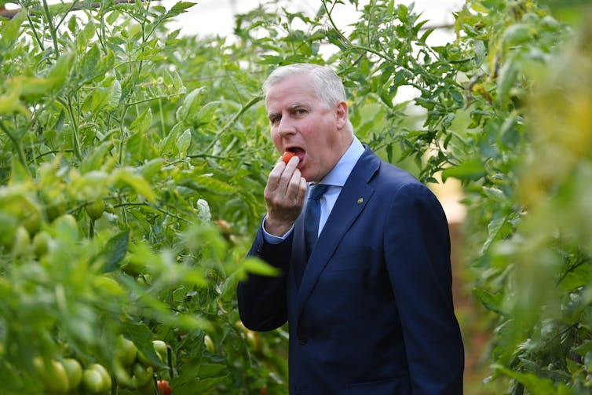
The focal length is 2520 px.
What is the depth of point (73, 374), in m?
4.186
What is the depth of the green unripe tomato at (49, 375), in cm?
413.0
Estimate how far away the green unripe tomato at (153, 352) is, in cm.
458.8
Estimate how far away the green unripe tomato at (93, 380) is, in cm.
422.6
